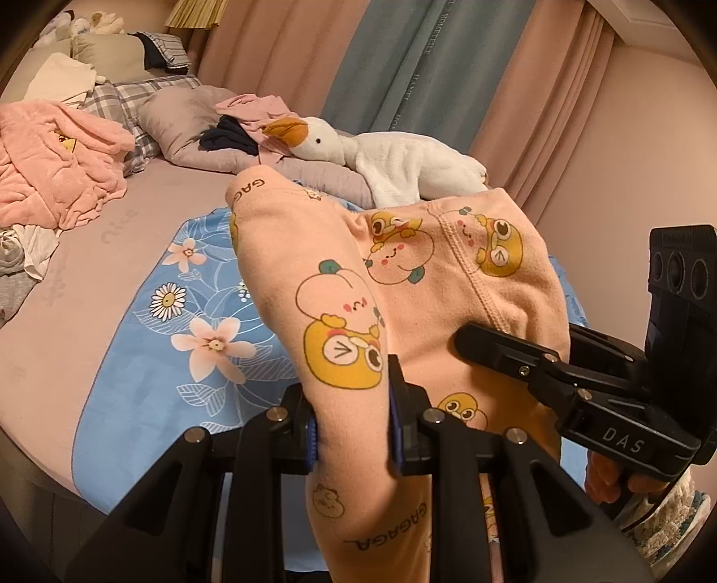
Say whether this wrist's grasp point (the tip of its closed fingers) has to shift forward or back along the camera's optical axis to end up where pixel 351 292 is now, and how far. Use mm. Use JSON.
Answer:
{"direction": "back", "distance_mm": 29}

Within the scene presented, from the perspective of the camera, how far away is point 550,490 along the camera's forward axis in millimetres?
44

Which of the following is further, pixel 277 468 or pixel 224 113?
pixel 224 113

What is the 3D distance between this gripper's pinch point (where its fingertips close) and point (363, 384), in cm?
4.7

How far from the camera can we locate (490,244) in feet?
0.420

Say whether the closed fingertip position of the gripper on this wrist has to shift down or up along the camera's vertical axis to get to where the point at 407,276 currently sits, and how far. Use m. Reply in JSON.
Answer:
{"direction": "up", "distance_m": 0.044}

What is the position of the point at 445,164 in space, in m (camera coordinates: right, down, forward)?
(0.263, -0.395, 0.749)

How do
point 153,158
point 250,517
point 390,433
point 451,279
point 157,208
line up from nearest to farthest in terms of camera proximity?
point 250,517
point 390,433
point 451,279
point 157,208
point 153,158

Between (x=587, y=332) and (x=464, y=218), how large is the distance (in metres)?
0.123

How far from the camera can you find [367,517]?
73 mm

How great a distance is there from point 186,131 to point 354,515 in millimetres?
905

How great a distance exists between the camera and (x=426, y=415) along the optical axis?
0.077 m

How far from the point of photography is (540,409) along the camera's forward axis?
104mm

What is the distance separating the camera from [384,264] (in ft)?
0.479

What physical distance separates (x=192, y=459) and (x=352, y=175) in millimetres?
776

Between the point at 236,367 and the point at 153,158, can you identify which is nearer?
the point at 236,367

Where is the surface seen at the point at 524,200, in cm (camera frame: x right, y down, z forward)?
(107.2, -60.7, 147.7)

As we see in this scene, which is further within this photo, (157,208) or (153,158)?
(153,158)

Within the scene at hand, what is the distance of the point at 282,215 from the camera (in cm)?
10.9

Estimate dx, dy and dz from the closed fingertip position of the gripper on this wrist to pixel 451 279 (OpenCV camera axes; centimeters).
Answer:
(4.6, -4.2, 0.2)

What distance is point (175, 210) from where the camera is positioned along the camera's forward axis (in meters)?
0.477

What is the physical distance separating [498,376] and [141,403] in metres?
0.327

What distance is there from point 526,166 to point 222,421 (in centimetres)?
183.7

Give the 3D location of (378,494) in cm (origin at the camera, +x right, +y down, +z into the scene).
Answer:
(0.7, 6.7, 7.5)

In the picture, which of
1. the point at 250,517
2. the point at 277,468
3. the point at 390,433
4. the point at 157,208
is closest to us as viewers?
the point at 250,517

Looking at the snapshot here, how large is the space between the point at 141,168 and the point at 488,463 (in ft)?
2.980

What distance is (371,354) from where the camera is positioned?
9.2cm
